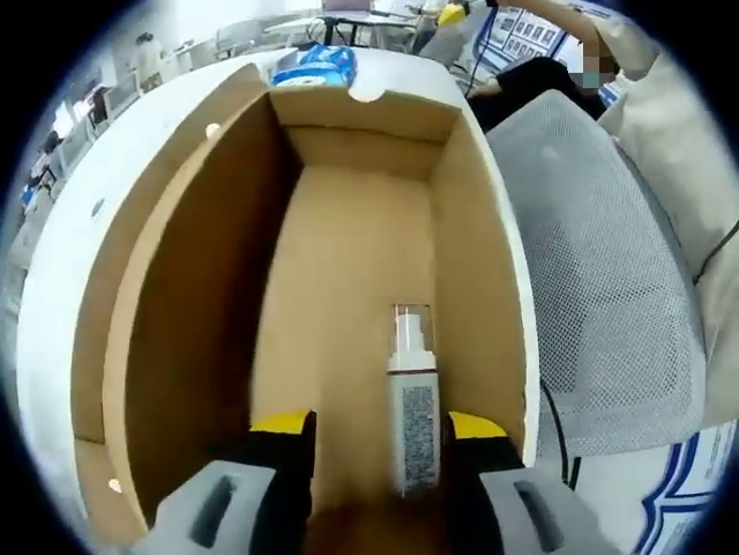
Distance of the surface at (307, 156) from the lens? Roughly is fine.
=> 7 in from the camera.
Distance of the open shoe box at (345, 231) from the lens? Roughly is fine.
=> 7 in from the camera.
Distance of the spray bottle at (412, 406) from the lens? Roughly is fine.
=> 5 in from the camera.
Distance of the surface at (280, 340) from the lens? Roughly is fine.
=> 6 in from the camera.
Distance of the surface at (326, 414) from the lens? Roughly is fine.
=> 5 in from the camera.
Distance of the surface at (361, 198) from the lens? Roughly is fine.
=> 8 in from the camera.
